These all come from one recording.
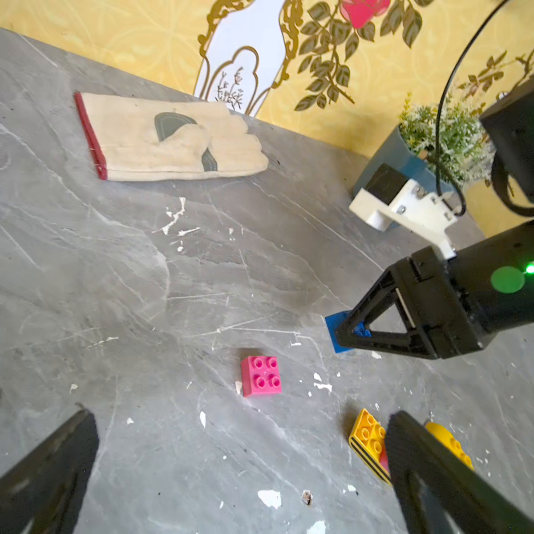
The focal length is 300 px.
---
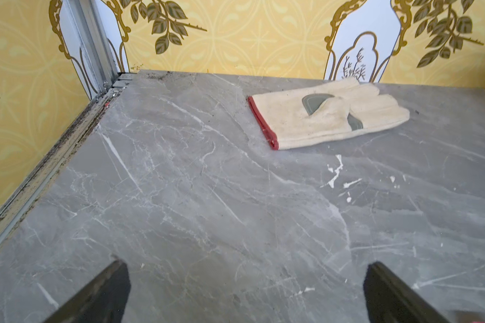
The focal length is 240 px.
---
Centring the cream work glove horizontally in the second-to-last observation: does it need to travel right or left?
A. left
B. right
B. right
